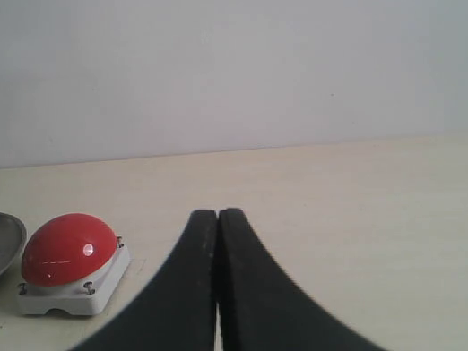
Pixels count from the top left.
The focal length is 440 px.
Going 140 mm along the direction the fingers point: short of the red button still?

Yes

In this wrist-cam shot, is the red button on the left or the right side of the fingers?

With respect to the fingers, the red button is located on the left.

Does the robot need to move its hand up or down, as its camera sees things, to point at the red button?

Judging by the wrist camera, the tool tip reaches alignment with the red button by moving down.

